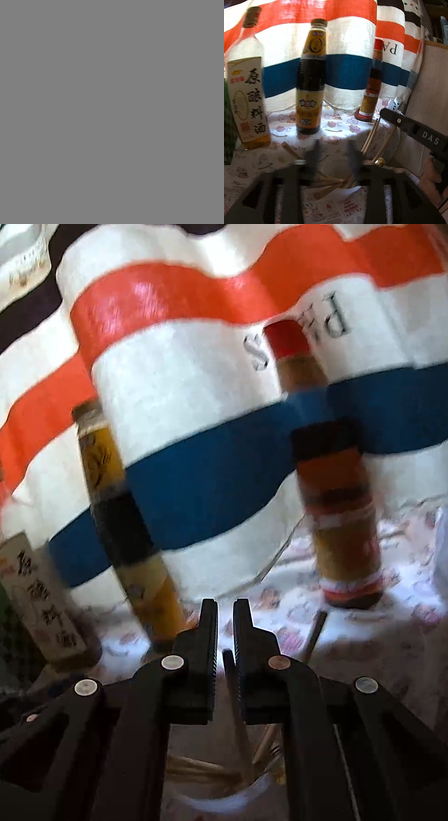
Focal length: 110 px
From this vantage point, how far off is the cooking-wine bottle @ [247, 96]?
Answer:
Its depth is about 0.117 m.
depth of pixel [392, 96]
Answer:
It's roughly 0.313 m from the lens.
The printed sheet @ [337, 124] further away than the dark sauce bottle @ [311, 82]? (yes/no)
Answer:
Yes
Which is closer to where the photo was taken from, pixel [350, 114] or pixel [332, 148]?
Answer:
pixel [332, 148]
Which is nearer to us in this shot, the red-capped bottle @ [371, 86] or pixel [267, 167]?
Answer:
Pixel [267, 167], it seems.
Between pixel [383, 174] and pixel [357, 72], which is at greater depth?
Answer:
I think pixel [357, 72].
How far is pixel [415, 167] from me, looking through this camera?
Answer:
Its depth is about 0.292 m.
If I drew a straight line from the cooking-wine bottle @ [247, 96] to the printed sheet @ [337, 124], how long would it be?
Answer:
Just about 0.223 m.
